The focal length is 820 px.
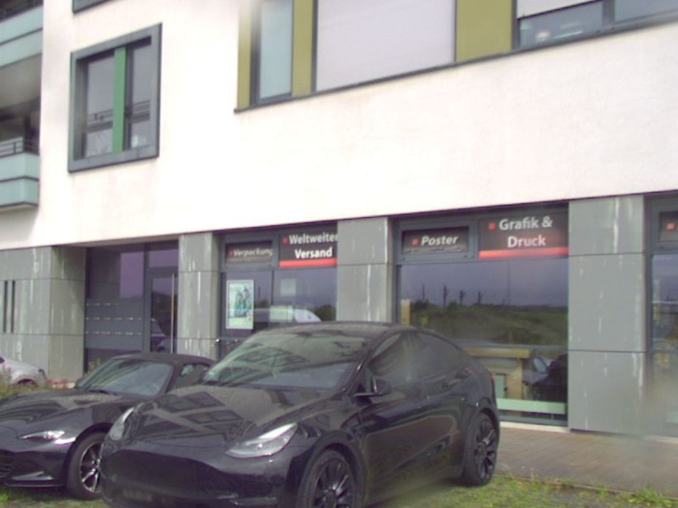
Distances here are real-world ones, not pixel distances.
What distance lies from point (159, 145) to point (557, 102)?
24.9 ft

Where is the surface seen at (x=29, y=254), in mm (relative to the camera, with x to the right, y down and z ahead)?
(-7131, -15, 18073)

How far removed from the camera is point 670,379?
11.7 m

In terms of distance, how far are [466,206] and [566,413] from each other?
3.22 m

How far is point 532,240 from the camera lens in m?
12.3

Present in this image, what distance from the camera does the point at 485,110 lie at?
1255cm

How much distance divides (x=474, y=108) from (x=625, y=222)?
2.68 metres

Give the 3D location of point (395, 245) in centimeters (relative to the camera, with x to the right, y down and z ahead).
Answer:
(85, -12, 1332)

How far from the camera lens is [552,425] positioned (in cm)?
1160

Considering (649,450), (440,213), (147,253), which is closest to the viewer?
(649,450)

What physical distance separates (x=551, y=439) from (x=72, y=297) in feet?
37.9

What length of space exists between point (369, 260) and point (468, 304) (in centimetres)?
286

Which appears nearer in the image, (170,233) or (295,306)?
(295,306)

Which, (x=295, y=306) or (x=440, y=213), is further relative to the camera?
(x=295, y=306)

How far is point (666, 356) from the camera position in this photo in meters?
11.4

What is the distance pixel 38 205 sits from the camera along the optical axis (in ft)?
59.0

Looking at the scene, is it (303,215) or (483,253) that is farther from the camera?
(303,215)

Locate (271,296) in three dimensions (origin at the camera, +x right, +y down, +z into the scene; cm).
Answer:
(-146, 88, 1742)

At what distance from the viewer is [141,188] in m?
16.2

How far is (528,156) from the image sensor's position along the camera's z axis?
477 inches

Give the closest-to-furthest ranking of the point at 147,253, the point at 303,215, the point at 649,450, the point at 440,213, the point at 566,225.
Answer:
1. the point at 649,450
2. the point at 566,225
3. the point at 440,213
4. the point at 303,215
5. the point at 147,253

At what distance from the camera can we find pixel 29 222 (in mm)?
18105

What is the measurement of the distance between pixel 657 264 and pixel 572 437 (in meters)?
2.42
